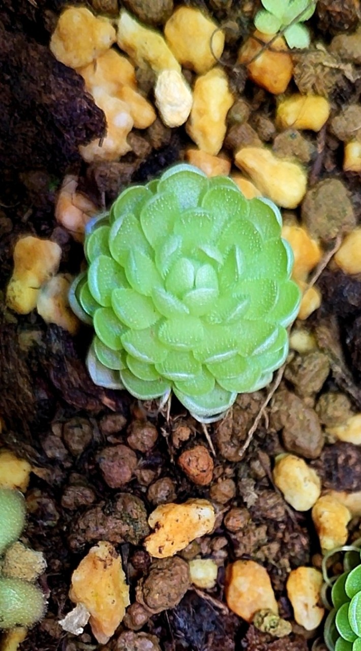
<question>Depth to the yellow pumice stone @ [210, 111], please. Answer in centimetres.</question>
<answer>About 10.1 centimetres.</answer>
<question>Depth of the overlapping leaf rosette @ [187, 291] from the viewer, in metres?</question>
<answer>About 0.094 metres.</answer>
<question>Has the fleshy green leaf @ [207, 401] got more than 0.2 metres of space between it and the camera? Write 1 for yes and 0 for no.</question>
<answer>0</answer>
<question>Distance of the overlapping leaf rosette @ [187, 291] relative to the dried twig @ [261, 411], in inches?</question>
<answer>About 0.7 inches.</answer>
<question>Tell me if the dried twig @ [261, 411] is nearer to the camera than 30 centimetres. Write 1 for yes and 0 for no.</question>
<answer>1</answer>
